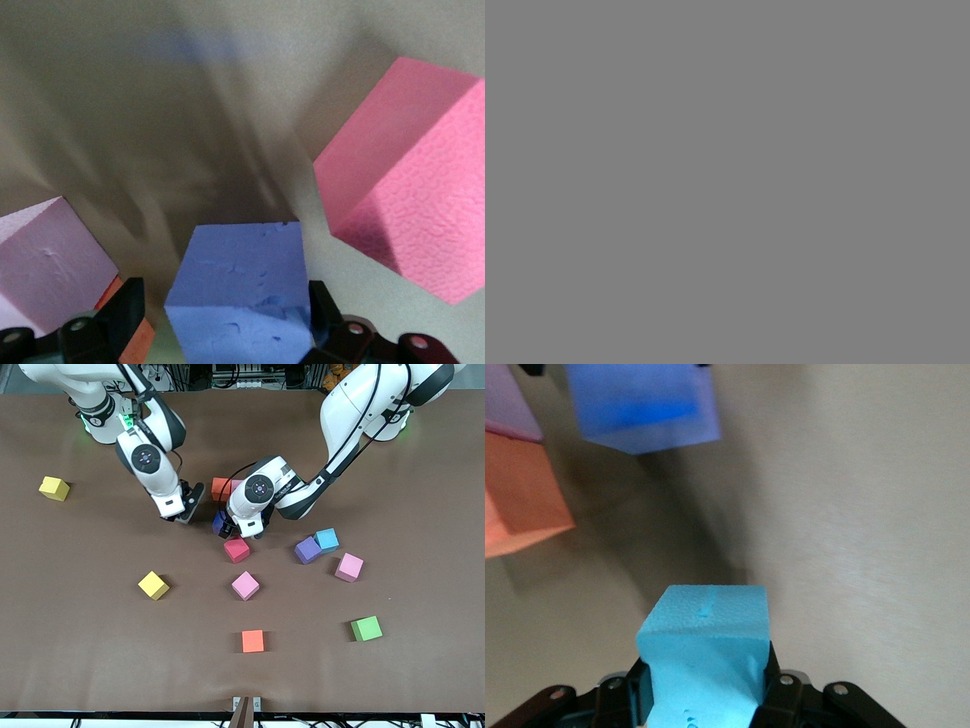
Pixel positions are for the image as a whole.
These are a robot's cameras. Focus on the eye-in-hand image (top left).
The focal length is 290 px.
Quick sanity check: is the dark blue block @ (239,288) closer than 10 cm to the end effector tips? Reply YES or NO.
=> YES
